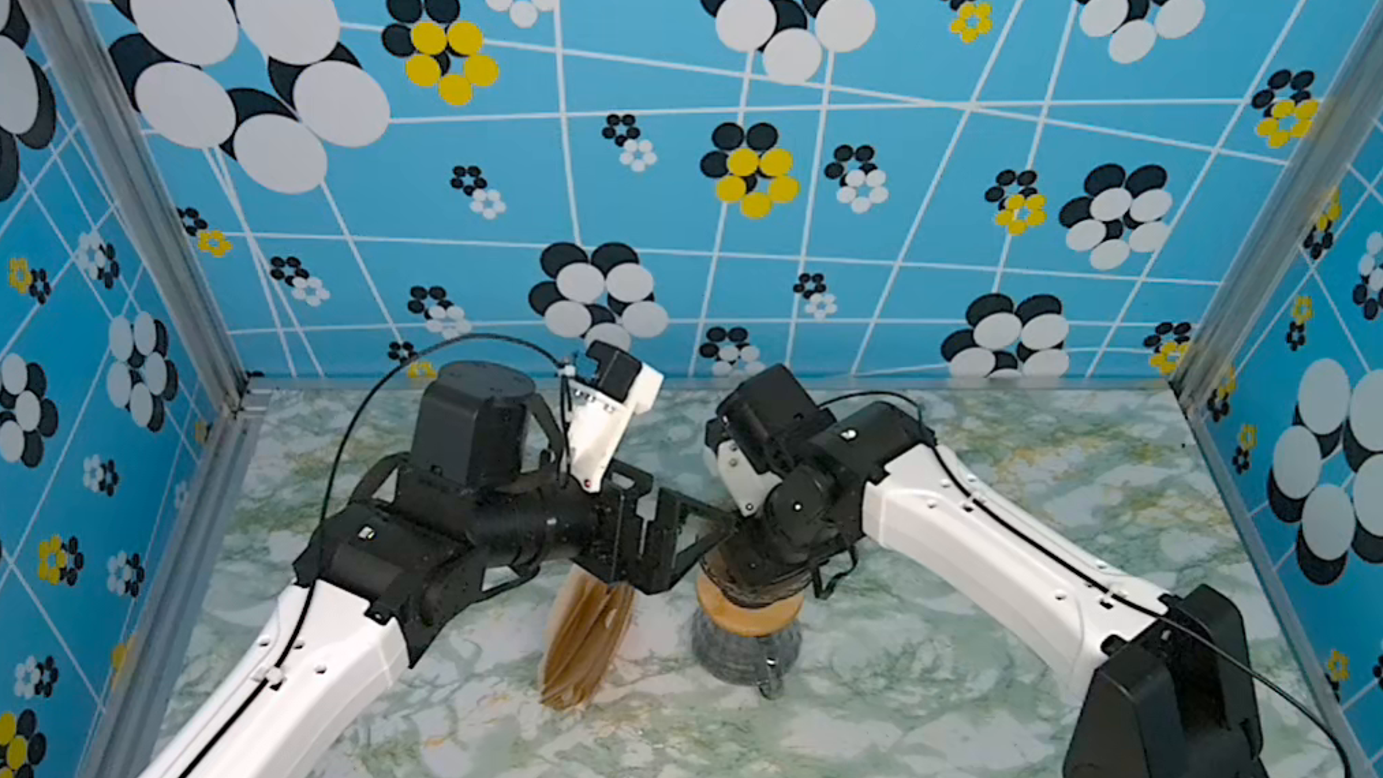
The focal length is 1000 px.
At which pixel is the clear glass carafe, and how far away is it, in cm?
(765, 661), 90.1 cm
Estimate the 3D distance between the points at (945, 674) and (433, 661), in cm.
50.2
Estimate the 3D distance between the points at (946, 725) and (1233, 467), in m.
0.534
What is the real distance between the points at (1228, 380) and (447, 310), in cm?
93.3
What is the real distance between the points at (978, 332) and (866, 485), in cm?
66.6
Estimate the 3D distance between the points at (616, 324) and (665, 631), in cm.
39.5
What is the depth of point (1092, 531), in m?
1.094
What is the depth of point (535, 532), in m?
0.620
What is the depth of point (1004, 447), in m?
1.170
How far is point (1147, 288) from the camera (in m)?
1.168
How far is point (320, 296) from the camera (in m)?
1.183
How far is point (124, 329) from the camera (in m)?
1.058
